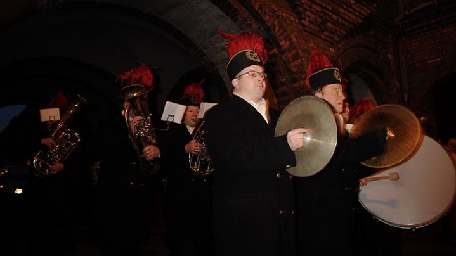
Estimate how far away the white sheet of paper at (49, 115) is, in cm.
468.4
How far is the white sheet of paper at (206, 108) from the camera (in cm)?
425.4
